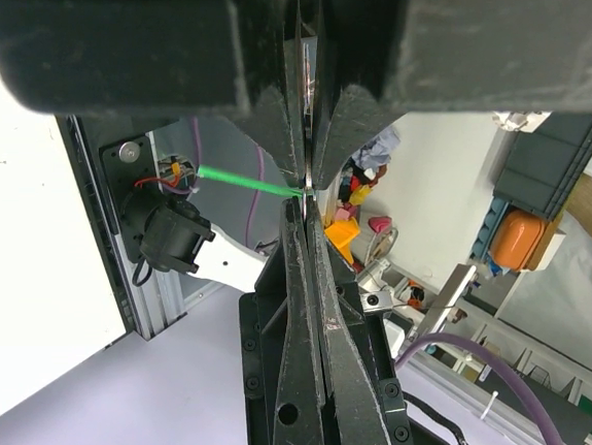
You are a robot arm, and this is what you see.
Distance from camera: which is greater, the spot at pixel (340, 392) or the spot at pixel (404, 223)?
Between the spot at pixel (404, 223) and the spot at pixel (340, 392), the one that lies farther from the camera is the spot at pixel (404, 223).
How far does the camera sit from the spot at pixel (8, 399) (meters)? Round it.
From where the picture was taken, the spot at pixel (8, 399) is about 0.58 m away.
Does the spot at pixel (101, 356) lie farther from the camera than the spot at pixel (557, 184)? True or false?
false
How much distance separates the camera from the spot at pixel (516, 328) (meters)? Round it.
Relative to the camera, the spot at pixel (516, 328) sits at a depth of 3.11 m.
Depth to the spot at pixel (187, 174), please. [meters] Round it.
By my estimate, the spot at pixel (187, 174) is 0.63 m from the camera.
